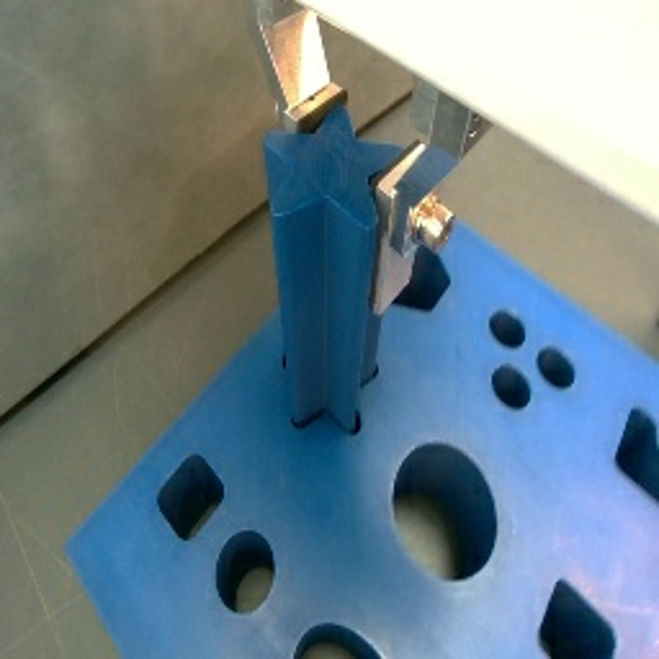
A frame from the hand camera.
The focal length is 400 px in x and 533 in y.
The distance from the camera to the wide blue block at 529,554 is 6 inches.
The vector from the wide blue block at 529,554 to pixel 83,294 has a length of 10 inches.
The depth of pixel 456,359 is 8 inches.
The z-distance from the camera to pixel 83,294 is 10 inches.
